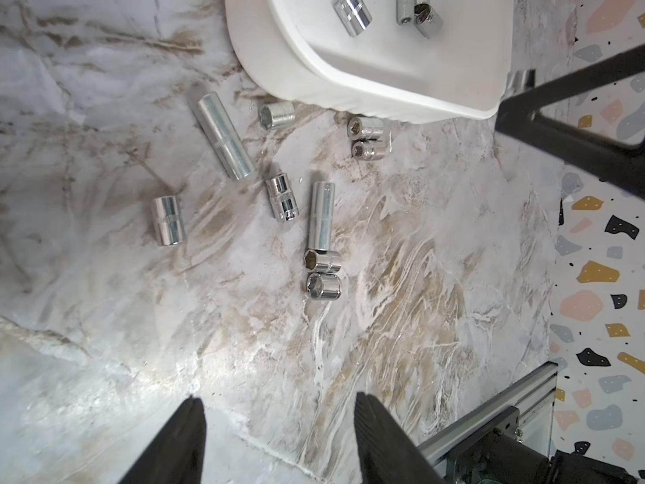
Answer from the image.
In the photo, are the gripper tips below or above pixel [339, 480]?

Above

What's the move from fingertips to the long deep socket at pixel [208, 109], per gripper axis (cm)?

Left: 4.1 cm, then up: 7.6 cm, then forward: 11.8 cm

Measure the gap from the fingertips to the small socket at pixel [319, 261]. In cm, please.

13.1 cm

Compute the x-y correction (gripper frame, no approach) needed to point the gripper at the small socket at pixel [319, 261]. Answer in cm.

Right: 2.8 cm, then down: 2.1 cm

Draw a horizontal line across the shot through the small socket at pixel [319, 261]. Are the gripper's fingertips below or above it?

Below

